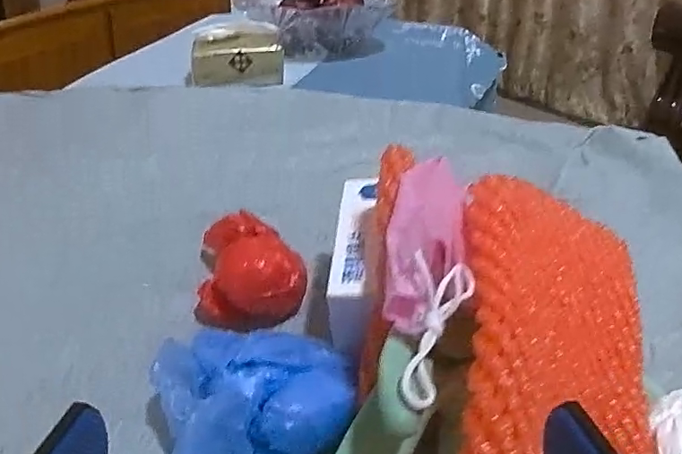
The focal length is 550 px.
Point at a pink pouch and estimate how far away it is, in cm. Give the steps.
Pixel: (424, 225)
Edge pixels: (385, 244), (465, 248)
Apparent size = sqrt((465 - 385)^2 + (248 - 244)^2) = 80 px
Actual size: about 3.1 cm
Depth = focal length * actual size / apparent size = 550 * 3.1 / 80 = 21.3 cm
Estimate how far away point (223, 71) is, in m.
0.652
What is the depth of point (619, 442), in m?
0.173
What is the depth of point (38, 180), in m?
0.463
